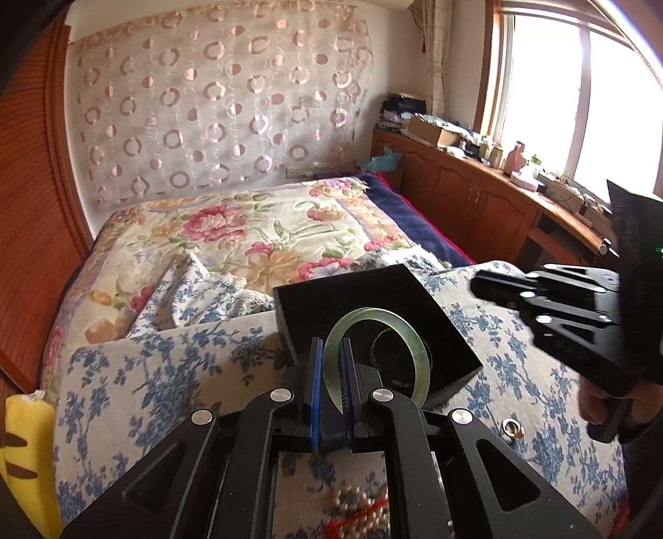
Q1. I want to know how far the blue-flowered cloth at <166, 373> is from the camera.
A1. 19.0 centimeters

Q2. i need the depth for the black box at <327, 296>
A2. 22.4 centimeters

Q3. At what distance from the camera does the point at <213, 276> appear?
A3. 66.7 centimeters

Q4. how far past the point at <383, 467> is the point at <452, 224>, depth-wise
A4. 129.8 centimeters

Q5. Is it more than 3.3 centimeters from the camera to the point at <276, 438>? Return a boolean.
A5. True

Q6. How far is the blue-flowered cloth at <166, 373> to the black box at <327, 296>?
A6. 17.0 centimeters

